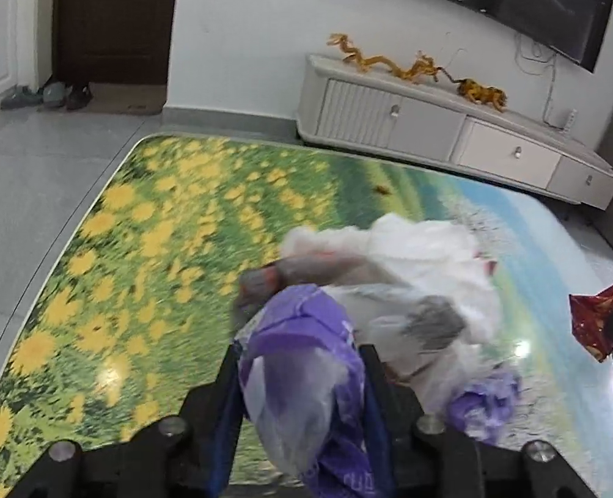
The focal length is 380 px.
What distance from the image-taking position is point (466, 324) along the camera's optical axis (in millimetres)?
179

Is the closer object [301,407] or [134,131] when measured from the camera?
[301,407]

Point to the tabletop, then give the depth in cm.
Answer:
[123, 272], 24.5 cm

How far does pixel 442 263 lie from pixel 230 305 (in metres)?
0.135

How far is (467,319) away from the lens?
17.9cm

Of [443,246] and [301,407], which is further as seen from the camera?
[443,246]

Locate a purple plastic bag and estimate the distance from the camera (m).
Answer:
(307, 382), 0.085 m

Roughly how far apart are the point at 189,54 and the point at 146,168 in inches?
52.64

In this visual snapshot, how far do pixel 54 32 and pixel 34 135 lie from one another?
0.943 m

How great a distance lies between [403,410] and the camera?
0.256 ft

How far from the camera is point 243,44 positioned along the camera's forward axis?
4.609 ft

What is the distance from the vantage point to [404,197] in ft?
1.349

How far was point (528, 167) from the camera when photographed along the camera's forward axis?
1.528 meters

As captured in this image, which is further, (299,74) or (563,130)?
(563,130)

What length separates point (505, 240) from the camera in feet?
1.275

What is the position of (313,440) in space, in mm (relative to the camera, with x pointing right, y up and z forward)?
(2, -46, 83)

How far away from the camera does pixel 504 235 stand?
1.298 feet

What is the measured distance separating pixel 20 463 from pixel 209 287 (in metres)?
0.169

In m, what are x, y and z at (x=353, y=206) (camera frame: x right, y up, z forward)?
(0.047, 0.043, 0.373)
